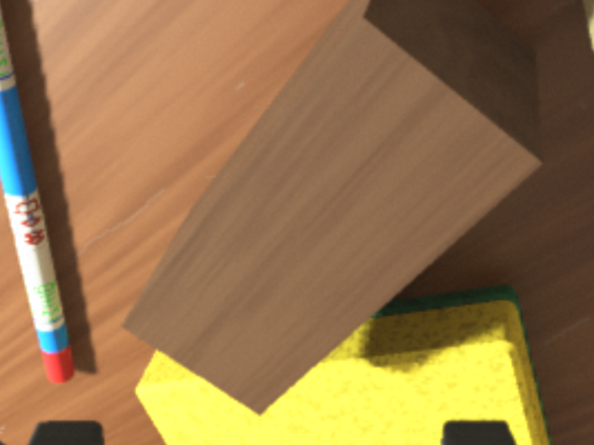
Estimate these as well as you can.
What's the 3D distance the pen near (10,141) to the surface at (119,345) (centimetres)? The vector from the pen near (10,141) to the surface at (119,345) has a length of 8.0 centimetres.
I need to know which is nearer the camera, the pen near (10,141) or the block near (345,183). Between the pen near (10,141) and the block near (345,183), the one more in the foreground is the block.
How far back from the lens is the sponge near (361,423) (centimetres)? The distance from the camera to the sponge near (361,423) comes out to 22.0 centimetres.
The surface at (481,292) and the surface at (190,305): which is further from the camera? Out of the surface at (481,292) and the surface at (190,305), the one further from the camera is the surface at (481,292).
which one closer to camera, the surface at (119,345) or the surface at (490,185)? Depth-wise, of the surface at (119,345) and the surface at (490,185), the nearer is the surface at (490,185).
